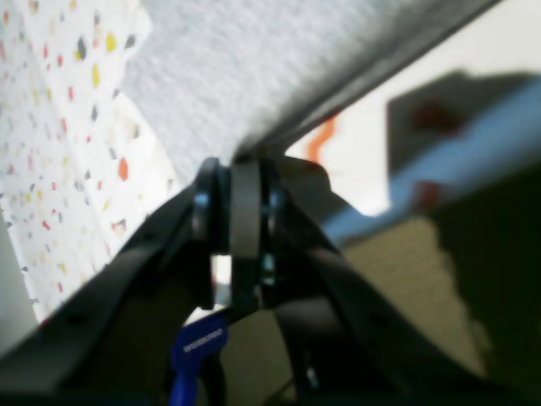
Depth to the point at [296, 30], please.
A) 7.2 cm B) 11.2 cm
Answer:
B
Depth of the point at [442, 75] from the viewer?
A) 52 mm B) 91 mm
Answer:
B
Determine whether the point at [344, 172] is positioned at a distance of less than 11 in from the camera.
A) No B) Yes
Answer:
B
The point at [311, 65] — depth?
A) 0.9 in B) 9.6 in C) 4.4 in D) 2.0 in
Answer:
C
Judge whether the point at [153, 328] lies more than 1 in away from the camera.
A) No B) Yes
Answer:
B
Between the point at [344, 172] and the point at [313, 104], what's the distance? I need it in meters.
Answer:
0.023 m
